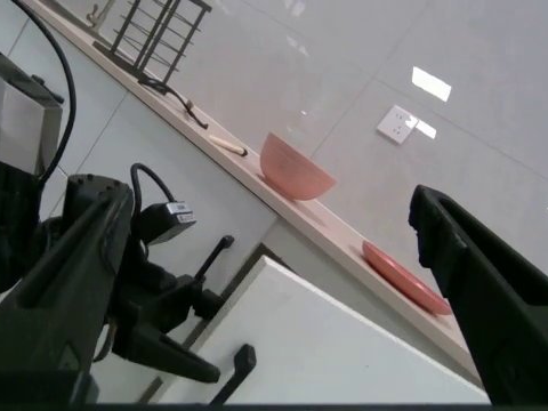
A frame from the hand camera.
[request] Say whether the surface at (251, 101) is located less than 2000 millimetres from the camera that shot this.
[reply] Yep
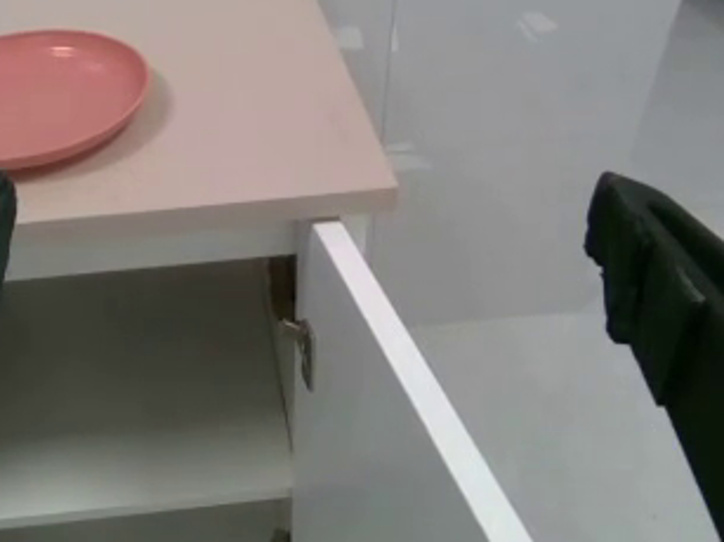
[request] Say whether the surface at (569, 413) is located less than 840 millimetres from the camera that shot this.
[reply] Nope
